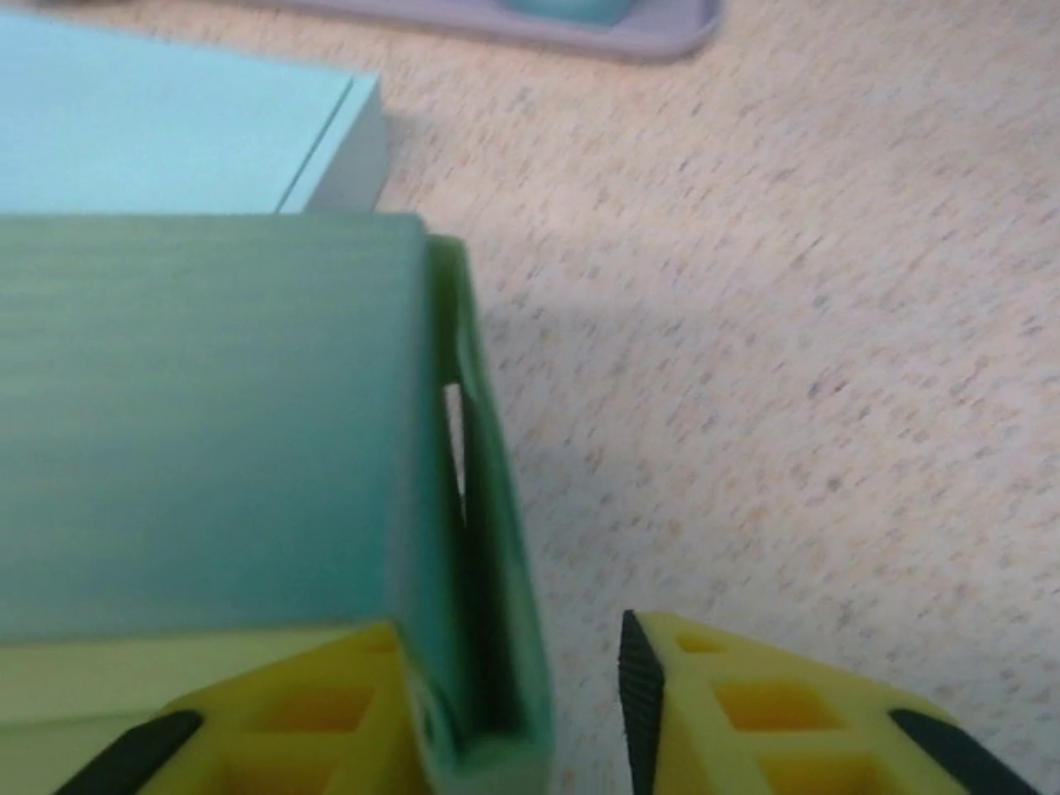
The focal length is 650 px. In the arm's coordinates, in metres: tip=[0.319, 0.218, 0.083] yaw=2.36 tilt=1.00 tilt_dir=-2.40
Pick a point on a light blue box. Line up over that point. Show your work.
Light blue box: at (123, 123)
Where the gripper would land: (522, 703)
Error right in the picture ≈ -0.118 m
Error up in the picture ≈ 0.147 m
Picture right, in the arm's axes = (cos(yaw), sin(yaw)) = (cos(2.36), sin(2.36)) = (-0.710, 0.704)
Picture up, in the arm's axes = (-sin(yaw), cos(yaw)) = (-0.704, -0.710)
Move = error right × picture right + error up × picture up = -0.118 × (-0.710, 0.704) + 0.147 × (-0.704, -0.710) = (-0.020, -0.187) m
Target = tip + move = (0.319, 0.218) + (-0.020, -0.187) = (0.299, 0.031) m
Distance to move = √((-0.020)² + (-0.187)²) = 0.188 m
Lined up to begin with (within 0.02 m)? 0.188 ≥ 0.02, so no
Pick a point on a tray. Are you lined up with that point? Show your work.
Tray: at (660, 28)
Where the gripper would land: (522, 703)
Error right in the picture ≈ 0.060 m
Error up in the picture ≈ 0.271 m
Picture right, in the arm's axes = (cos(yaw), sin(yaw)) = (cos(2.36), sin(2.36)) = (-0.710, 0.704)
Picture up, in the arm's axes = (-sin(yaw), cos(yaw)) = (-0.704, -0.710)
Move = error right × picture right + error up × picture up = 0.060 × (-0.710, 0.704) + 0.271 × (-0.704, -0.710) = (-0.233, -0.150) m
Target = tip + move = (0.319, 0.218) + (-0.233, -0.150) = (0.086, 0.068) m
Distance to move = √((-0.233)² + (-0.150)²) = 0.277 m
Lined up (within 0.02 m)? 0.277 ≥ 0.02, so no
